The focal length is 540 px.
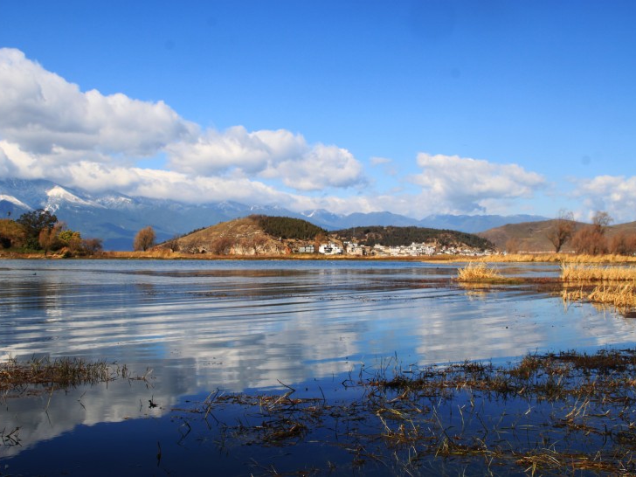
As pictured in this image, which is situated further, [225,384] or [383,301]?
[383,301]

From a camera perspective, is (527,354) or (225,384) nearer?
(225,384)

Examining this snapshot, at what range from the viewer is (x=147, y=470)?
724 cm

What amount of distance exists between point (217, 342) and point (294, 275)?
168ft

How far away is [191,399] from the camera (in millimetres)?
10597

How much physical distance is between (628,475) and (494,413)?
2.88 meters

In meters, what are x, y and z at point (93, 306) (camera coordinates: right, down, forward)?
(-12.07, 3.64, 28.74)

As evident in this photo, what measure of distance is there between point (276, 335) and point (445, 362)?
22.1 feet

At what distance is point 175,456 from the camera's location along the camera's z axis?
772cm

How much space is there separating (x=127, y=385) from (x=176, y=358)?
316cm

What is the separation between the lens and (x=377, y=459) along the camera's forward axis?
762 cm

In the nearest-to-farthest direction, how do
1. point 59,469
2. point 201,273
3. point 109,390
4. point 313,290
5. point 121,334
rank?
point 59,469, point 109,390, point 121,334, point 313,290, point 201,273

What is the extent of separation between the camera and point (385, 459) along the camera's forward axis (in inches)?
300

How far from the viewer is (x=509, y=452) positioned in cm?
786

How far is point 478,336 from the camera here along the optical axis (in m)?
19.1

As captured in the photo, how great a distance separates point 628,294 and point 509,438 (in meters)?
25.0

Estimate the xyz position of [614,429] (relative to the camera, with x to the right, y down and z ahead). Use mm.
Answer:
(4762, 3070, 8813)

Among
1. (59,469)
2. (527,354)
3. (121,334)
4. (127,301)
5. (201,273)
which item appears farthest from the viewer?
(201,273)

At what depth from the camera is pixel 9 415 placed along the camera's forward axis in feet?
30.5

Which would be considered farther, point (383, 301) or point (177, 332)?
point (383, 301)

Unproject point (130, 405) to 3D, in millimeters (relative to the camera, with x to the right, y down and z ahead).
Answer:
(-3537, 3160, 10126)

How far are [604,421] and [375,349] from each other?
7779 millimetres

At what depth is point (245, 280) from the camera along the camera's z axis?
54.5 metres
